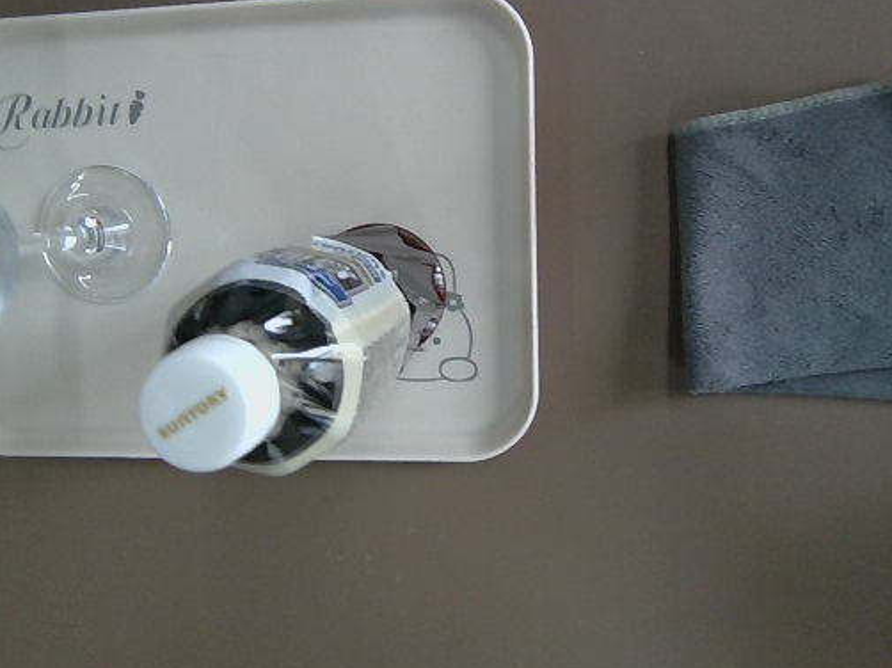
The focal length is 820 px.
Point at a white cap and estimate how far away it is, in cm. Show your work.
Pixel: (208, 397)
Opposite edges: (151, 445), (266, 359)
Size in pixels = sqrt((266 - 151)^2 + (445 - 359)^2) = 144 px
Actual size: about 3.6 cm
Depth = focal length * actual size / size in pixels = 820 * 3.6 / 144 = 20.5 cm
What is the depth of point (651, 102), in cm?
36.6
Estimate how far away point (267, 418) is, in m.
0.213
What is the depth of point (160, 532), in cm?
42.4
